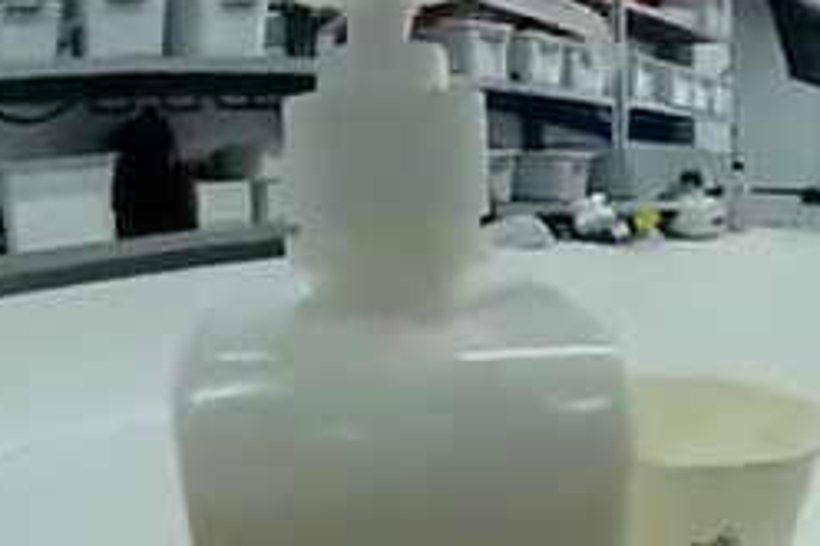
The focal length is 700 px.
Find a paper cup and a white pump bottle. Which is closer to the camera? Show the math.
Paper cup: pixel (705, 441), depth ~ 18.4 cm
White pump bottle: pixel (405, 431), depth ~ 7.9 cm
Comparison: 7.9 < 18.4
Answer: white pump bottle
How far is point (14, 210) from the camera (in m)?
1.98
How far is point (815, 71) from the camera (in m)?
1.64
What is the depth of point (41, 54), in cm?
188.4
